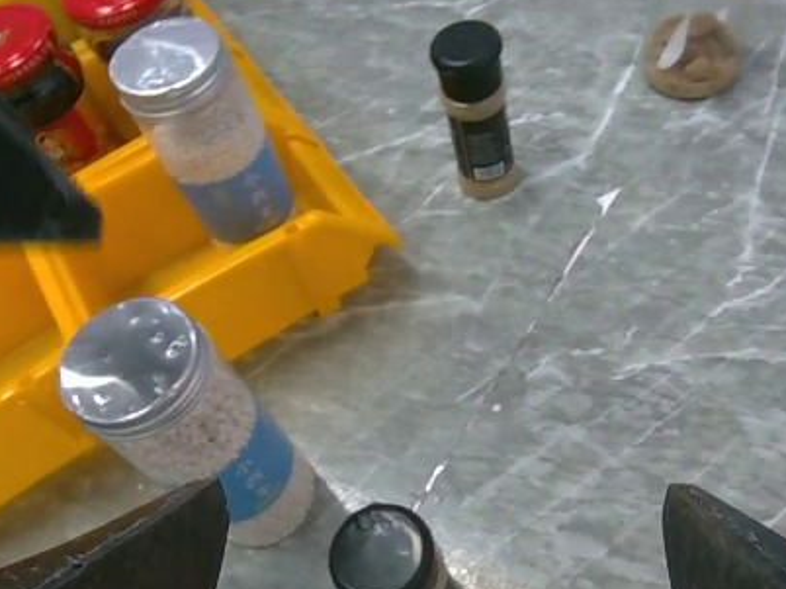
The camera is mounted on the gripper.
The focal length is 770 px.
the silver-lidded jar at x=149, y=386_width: 2.1 inches.
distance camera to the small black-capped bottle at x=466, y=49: 16.4 inches.
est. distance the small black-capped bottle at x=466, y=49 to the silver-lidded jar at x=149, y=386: 10.1 inches.
